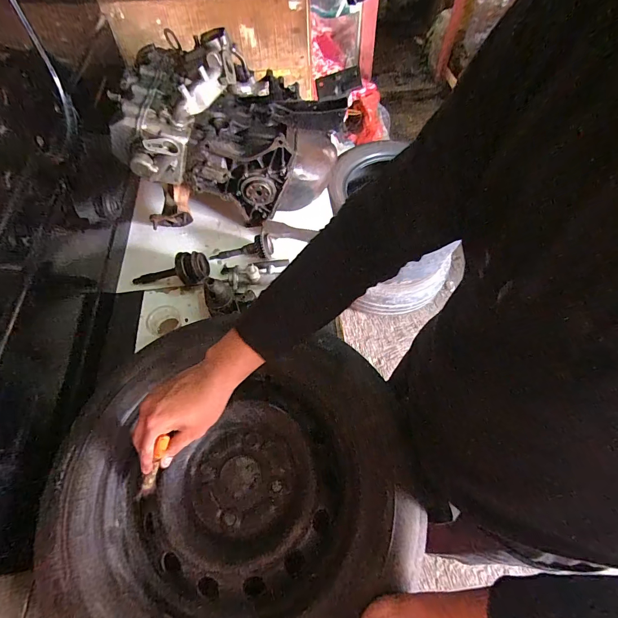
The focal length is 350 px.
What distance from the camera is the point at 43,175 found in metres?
0.776

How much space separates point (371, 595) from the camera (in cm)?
42.3

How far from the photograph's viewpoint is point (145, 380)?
549 millimetres

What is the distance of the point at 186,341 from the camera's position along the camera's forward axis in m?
0.577

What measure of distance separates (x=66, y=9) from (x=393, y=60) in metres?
2.143

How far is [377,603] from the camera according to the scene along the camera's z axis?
15.79 inches

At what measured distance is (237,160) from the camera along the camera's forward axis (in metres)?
0.781

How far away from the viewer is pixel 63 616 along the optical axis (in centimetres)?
40.4

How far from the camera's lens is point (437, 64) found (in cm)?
210.4

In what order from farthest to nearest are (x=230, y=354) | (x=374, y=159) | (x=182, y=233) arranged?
(x=374, y=159) > (x=182, y=233) > (x=230, y=354)

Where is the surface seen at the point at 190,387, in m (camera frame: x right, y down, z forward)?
(-0.138, 0.091, 0.406)

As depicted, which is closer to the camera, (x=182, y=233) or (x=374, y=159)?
(x=182, y=233)

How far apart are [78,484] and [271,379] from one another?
0.991 ft

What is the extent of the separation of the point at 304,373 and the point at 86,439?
1.092 feet

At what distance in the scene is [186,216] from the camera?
88.9 cm

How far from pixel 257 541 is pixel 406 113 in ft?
7.953

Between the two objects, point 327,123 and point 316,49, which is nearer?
point 327,123

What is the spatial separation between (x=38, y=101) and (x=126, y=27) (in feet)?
1.100

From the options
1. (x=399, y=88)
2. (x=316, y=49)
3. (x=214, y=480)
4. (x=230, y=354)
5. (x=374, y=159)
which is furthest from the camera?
(x=399, y=88)

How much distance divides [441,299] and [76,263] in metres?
1.345

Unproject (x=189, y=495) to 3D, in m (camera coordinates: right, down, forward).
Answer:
(-0.179, 0.280, 0.524)

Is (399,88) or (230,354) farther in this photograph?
(399,88)

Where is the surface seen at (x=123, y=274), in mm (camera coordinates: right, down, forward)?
(-470, -88, 882)
